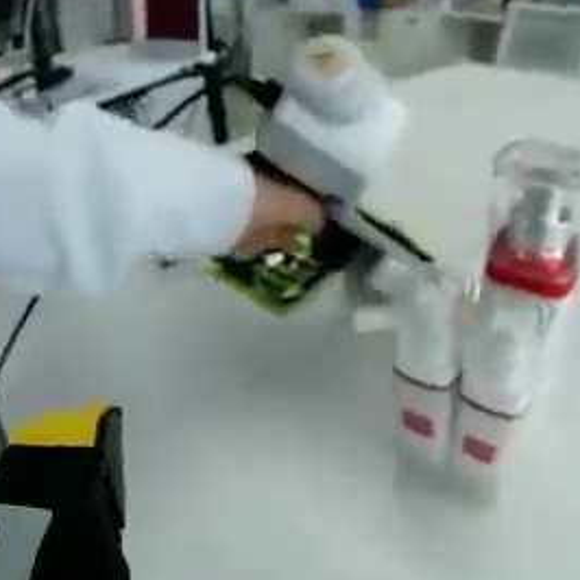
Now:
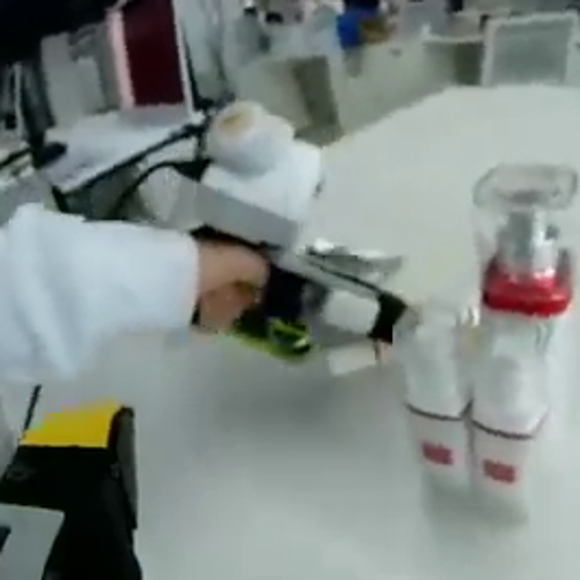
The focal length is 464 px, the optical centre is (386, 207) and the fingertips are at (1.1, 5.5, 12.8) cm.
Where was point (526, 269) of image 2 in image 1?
[535, 247]
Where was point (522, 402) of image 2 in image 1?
[514, 380]
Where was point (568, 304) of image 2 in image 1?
[570, 288]
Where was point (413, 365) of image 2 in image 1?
[408, 329]
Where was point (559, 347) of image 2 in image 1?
[558, 330]
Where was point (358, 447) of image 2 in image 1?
[341, 408]
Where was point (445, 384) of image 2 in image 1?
[438, 353]
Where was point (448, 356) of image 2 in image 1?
[445, 324]
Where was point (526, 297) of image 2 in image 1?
[529, 275]
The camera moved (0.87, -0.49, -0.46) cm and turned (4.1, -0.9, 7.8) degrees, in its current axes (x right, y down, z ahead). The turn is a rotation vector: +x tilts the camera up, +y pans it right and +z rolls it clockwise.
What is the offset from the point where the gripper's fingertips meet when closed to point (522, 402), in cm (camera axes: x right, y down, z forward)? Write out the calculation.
In image 1: (514, 380)
Lens distortion: large, but it mostly cancels out here
Without the rotation = (514, 380) rotated by (-4.1, 0.9, -7.8) degrees = (551, 399)
Parallax in x = 551 - 522 = 29 px
Pixels from centre = 551 - 386 = 165 px
Depth = (focal length × move right - pixels from centre × move ahead) / parallax = (464 × 0.87 - 165 × (-0.46)) / 29 = (403.68 - (-75.9)) / 29 = 479.58 / 29 = 16.5 cm
Right of the camera ≈ 5.3 cm
Down from the camera ≈ 7.7 cm
Offset = (right, down, depth) - fingertips = (5.3, 7.7, 16.5) - (1.1, 5.5, 12.8) = (4.2, 2.2, 3.7) cm
Is that point where the fingertips would close? no
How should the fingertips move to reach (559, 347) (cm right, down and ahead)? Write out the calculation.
In image 1: (558, 330)
Lens distortion: large, but it mostly cancels out here
Without the rotation = (558, 330) rotated by (-4.1, 0.9, -7.8) degrees = (588, 341)
Parallax in x = 588 - 559 = 29 px
Pixels from centre = 588 - 386 = 202 px
Depth = (focal length × move right - pixels from centre × move ahead) / parallax = (464 × 0.87 - 202 × (-0.46)) / 29 = (403.68 - (-92.92)) / 29 = 496.6 / 29 = 17.1 cm
Right of the camera ≈ 6.9 cm
Down from the camera ≈ 5.6 cm
Offset = (right, down, depth) - fingertips = (6.9, 5.6, 17.1) - (1.1, 5.5, 12.8) = (5.8, 0.1, 4.3) cm
Is that point where the fingertips would close? no
